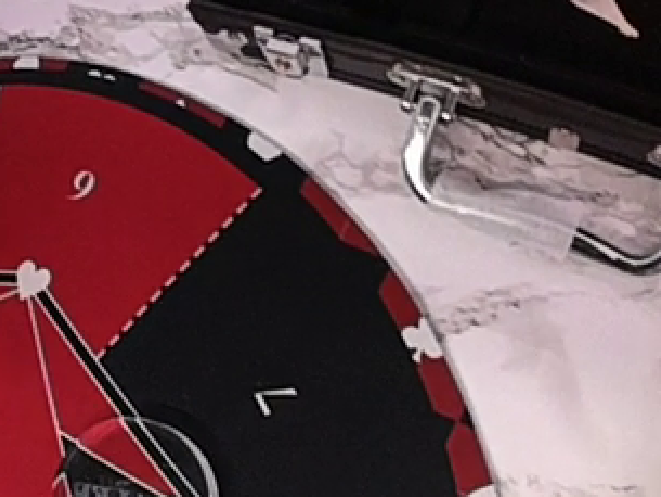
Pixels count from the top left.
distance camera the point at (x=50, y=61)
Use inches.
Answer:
approximately 12.4 in
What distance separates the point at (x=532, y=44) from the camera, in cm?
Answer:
approximately 27.4 cm
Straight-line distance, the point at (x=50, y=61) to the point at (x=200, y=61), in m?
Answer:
approximately 0.073 m
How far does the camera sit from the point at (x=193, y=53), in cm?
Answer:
approximately 30.7 cm
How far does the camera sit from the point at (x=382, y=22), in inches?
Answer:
approximately 10.1 in
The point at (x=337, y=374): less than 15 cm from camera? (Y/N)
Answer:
N
